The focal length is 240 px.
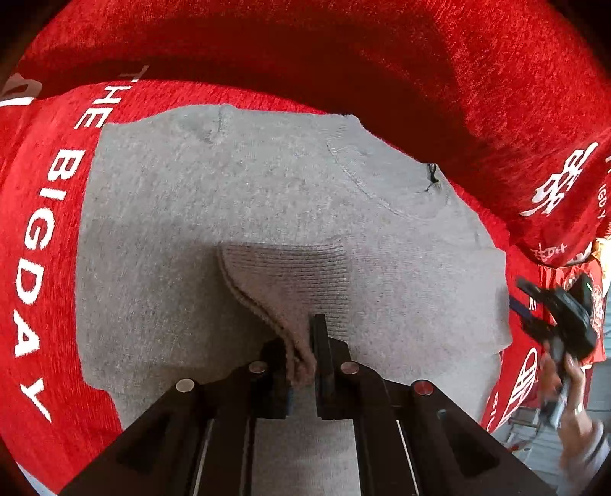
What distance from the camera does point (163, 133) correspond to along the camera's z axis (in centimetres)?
11.6

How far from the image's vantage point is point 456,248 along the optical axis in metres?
0.225

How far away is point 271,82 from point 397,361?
24.4 cm

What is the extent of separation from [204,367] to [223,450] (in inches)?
2.60

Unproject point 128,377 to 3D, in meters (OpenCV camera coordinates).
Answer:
(-0.089, 0.058, 0.080)

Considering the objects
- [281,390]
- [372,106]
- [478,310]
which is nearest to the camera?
[281,390]

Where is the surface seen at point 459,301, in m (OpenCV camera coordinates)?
(0.156, 0.043, 0.204)

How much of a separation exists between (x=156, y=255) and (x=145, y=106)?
133 millimetres

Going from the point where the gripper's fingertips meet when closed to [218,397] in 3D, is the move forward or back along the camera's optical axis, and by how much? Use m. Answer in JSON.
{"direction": "back", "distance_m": 0.064}

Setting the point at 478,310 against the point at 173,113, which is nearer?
the point at 173,113

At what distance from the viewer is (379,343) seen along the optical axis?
0.145 m

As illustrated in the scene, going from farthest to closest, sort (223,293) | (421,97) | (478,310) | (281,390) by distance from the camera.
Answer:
(478,310) > (421,97) > (223,293) > (281,390)

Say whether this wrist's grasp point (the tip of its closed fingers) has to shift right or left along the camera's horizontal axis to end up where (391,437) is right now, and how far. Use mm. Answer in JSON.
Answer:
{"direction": "right", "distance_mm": 22}

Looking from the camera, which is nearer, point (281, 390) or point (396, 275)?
point (281, 390)

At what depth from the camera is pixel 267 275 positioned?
124 mm

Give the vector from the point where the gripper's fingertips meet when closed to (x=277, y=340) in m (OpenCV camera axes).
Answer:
(-0.013, 0.001, -0.031)

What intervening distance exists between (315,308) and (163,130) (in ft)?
0.499

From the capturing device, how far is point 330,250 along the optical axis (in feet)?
0.481

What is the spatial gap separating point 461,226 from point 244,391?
0.291 metres

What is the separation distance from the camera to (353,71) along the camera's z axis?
0.135 meters

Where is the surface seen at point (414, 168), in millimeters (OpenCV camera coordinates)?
(118, -101, 226)

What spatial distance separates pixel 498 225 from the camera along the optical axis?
31.8 cm

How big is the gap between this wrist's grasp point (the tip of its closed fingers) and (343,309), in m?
0.025

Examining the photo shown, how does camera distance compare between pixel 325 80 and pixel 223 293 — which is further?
pixel 325 80

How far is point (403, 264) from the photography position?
17.4cm

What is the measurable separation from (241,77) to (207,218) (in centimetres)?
13.7

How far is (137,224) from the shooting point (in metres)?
0.099
